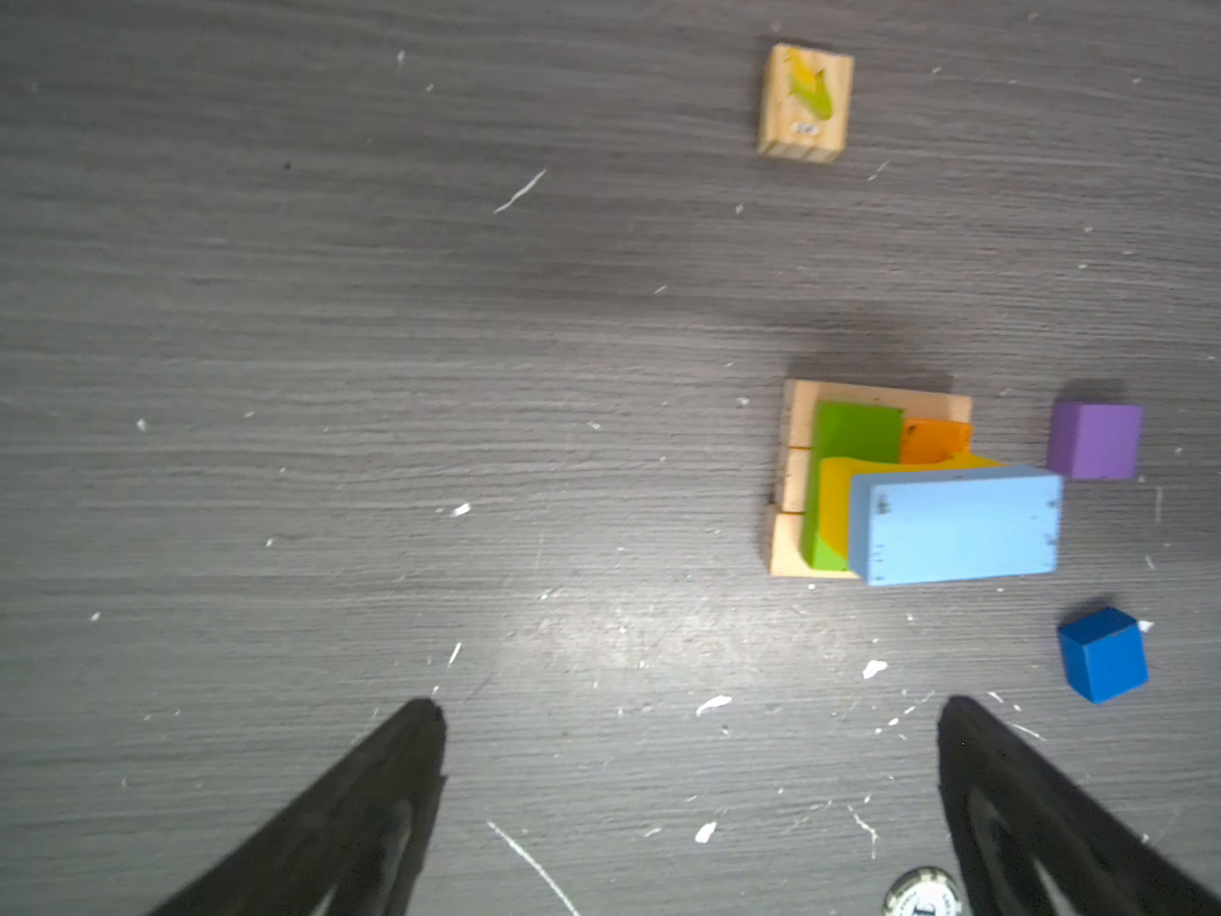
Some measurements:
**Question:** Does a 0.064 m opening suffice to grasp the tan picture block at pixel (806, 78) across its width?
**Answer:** Yep

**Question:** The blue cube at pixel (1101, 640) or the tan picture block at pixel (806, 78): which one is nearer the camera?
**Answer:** tan picture block

